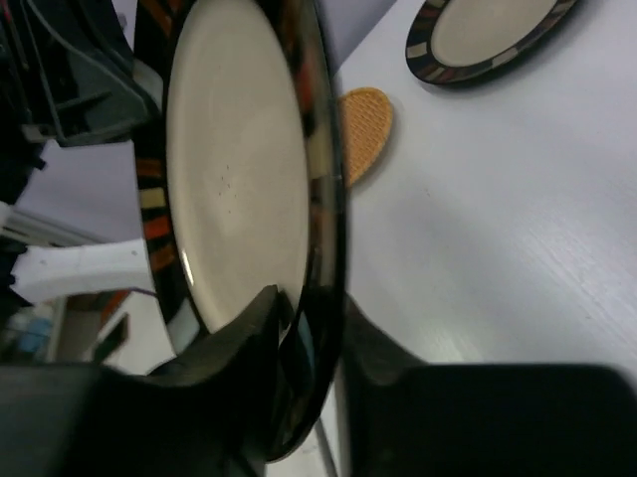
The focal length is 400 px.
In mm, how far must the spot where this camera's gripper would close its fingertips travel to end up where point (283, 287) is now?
10

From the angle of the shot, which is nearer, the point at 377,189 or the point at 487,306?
the point at 487,306

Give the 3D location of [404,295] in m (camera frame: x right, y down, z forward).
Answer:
(0.090, 0.058, 0.419)

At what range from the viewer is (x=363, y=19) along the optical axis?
2.186ft

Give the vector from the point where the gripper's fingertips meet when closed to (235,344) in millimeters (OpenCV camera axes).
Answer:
(-14, 4, -61)

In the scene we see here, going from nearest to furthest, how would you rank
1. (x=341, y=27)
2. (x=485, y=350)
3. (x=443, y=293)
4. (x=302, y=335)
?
(x=302, y=335) → (x=485, y=350) → (x=443, y=293) → (x=341, y=27)

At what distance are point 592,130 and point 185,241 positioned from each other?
349 mm

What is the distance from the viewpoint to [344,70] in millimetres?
687

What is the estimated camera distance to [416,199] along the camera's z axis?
1.497 feet

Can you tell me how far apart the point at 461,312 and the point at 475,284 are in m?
0.03

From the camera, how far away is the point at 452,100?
473mm

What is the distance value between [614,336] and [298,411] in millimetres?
270

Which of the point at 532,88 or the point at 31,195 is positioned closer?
the point at 532,88

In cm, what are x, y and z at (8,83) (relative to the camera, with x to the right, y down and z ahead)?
(-23.0, -11.6, 28.7)

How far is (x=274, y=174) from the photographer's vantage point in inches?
6.04

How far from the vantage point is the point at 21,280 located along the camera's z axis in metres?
0.50

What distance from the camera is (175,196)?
0.822 feet

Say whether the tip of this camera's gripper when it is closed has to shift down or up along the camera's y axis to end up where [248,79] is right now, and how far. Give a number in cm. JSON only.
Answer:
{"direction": "up", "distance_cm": 8.5}

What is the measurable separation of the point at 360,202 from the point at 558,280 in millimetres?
267

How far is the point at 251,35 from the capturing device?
14.8cm

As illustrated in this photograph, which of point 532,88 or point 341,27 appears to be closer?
point 532,88

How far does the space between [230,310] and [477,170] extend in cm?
31.6

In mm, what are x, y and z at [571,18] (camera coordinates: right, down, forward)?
(256, -228, 396)

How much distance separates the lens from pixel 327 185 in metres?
0.10

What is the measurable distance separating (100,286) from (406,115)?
18.46 inches

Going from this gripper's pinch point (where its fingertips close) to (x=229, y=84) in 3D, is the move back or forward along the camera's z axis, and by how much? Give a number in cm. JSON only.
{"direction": "forward", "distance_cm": 2.6}

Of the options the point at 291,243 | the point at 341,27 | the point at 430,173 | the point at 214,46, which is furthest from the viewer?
the point at 341,27
